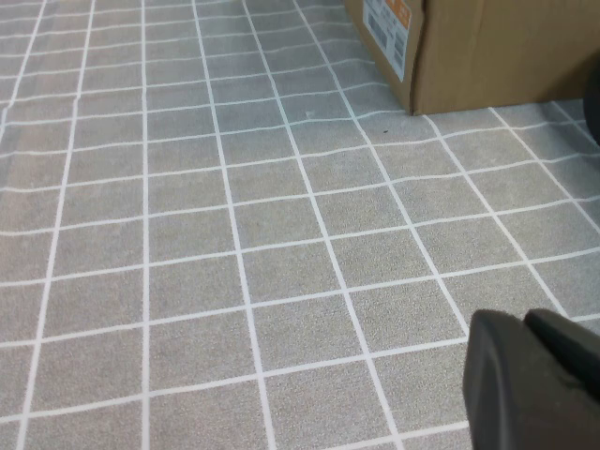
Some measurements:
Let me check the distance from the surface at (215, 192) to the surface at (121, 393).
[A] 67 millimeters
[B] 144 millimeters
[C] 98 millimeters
B

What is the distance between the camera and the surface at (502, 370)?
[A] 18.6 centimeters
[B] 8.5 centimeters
B

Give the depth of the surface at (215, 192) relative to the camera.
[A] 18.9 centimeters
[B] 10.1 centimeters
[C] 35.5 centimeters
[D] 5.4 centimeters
C

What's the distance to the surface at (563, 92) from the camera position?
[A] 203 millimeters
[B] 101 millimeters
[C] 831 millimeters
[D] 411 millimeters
D

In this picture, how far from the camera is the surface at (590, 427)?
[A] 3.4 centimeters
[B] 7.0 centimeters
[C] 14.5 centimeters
B

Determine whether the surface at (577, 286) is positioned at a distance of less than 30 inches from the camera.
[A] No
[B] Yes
B

